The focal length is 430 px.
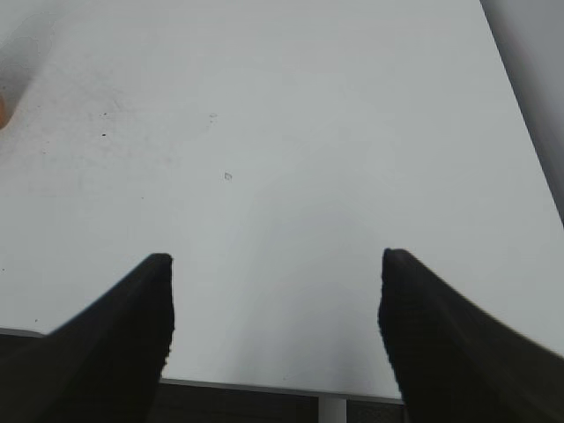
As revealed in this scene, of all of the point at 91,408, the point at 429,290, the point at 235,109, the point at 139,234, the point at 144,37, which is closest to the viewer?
the point at 91,408

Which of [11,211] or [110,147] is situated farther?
[110,147]

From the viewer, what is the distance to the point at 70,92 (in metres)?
0.47

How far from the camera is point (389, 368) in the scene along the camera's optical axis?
0.32 m

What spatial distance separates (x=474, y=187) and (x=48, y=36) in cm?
50.9

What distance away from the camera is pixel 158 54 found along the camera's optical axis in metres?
0.51

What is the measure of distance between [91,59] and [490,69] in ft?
1.56

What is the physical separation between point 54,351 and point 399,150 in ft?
1.36

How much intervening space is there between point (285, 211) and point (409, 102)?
209 mm

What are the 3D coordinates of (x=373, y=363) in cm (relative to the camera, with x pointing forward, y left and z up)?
(32.5, -6.7, -12.6)

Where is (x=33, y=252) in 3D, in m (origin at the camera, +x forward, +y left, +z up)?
(0.358, 0.205, -0.047)

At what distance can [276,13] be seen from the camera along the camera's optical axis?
22.62 inches

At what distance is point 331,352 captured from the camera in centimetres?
32.8

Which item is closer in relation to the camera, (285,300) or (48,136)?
(285,300)

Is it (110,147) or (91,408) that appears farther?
(110,147)

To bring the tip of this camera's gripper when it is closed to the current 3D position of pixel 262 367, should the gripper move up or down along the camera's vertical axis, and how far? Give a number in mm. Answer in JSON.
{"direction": "down", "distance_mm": 101}

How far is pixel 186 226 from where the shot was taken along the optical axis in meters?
0.38

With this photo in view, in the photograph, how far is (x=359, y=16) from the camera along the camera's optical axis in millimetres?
583

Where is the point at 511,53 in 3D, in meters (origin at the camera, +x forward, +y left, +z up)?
(0.580, -0.303, 0.189)

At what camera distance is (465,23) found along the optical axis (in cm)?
58.9

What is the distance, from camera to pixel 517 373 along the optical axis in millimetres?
66

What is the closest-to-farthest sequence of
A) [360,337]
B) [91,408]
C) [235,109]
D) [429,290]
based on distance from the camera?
[91,408], [429,290], [360,337], [235,109]

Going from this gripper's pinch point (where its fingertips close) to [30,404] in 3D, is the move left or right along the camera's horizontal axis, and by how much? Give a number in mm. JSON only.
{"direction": "left", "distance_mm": 33}

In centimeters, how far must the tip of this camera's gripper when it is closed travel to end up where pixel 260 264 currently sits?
24.7

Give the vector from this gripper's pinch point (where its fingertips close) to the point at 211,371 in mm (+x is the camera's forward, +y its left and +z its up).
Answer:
(193, 52, -102)

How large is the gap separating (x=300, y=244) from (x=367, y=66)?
26.1cm

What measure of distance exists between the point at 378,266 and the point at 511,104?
27.8 centimetres
